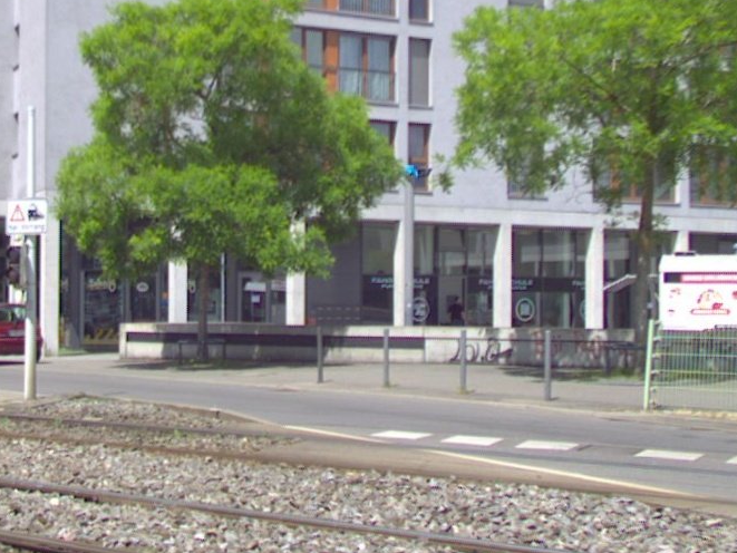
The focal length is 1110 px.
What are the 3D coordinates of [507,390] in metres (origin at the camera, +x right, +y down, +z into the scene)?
(1.91, 1.59, 16.46)

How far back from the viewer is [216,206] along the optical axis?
21119 mm

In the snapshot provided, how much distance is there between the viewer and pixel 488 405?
1480cm

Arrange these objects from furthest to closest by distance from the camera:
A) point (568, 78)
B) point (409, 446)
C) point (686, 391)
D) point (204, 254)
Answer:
point (204, 254) > point (568, 78) > point (686, 391) > point (409, 446)

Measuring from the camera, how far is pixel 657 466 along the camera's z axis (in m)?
9.60

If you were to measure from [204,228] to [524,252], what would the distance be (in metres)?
29.3

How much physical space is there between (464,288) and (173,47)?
26.5 metres

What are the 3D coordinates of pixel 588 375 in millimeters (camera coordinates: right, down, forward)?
(3435, 1546, 18785)

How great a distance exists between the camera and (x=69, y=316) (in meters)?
34.0

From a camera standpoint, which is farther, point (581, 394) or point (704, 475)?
point (581, 394)

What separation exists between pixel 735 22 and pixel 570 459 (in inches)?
376

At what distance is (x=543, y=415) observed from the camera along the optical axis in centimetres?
1344

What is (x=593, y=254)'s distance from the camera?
41.7m

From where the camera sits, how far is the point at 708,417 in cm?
1296

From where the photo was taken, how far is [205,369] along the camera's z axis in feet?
72.1

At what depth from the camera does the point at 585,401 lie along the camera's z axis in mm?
14754

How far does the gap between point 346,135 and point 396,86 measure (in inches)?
553

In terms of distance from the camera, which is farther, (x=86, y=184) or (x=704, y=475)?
(x=86, y=184)

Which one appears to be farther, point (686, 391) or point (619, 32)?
point (619, 32)

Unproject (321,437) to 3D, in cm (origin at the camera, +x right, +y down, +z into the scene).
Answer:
(-48, 151, 1080)

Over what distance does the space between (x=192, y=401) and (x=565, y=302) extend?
1236 inches

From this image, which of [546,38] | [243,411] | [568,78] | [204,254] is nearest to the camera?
[243,411]

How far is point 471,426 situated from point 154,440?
355 centimetres
